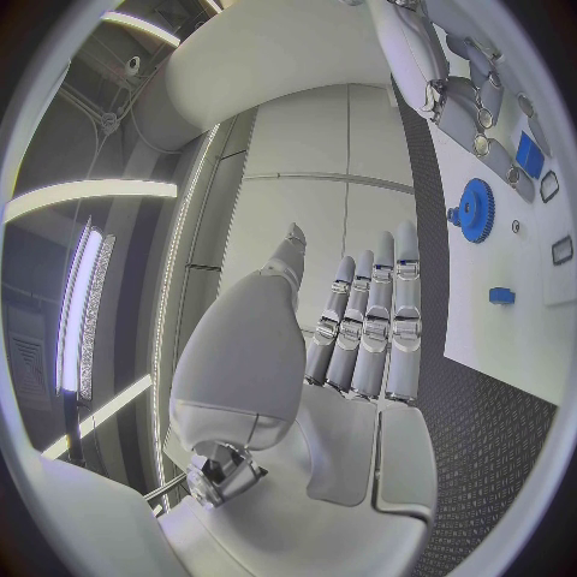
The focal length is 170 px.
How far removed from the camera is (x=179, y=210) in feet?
4.677

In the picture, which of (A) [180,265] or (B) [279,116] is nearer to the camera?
(B) [279,116]

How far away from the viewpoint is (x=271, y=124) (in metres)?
1.160

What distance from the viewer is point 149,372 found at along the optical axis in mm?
1251

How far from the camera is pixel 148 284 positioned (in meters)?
1.363

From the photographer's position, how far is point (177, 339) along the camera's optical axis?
1627 mm

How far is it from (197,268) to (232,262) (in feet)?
2.716

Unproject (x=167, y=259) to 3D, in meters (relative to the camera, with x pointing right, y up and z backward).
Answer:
(-1.276, 0.261, -1.394)

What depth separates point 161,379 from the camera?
1.404 meters

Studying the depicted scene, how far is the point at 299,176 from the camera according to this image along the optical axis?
3.512 ft

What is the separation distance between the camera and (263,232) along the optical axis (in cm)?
112.9

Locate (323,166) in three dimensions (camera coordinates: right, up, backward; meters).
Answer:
(0.231, 0.704, -1.018)

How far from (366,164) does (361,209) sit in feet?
0.960

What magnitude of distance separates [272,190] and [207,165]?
1308 millimetres

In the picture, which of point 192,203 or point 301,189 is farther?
point 192,203

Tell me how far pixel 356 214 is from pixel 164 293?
1874 millimetres

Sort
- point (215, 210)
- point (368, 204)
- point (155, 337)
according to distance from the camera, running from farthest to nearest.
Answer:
point (215, 210)
point (155, 337)
point (368, 204)

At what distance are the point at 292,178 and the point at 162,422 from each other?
2.480 metres

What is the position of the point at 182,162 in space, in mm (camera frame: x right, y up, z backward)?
(-1328, 1245, -1495)

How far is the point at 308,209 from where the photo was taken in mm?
1044

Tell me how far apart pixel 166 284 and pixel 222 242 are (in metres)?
0.725

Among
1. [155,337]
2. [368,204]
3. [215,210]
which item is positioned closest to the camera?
[368,204]
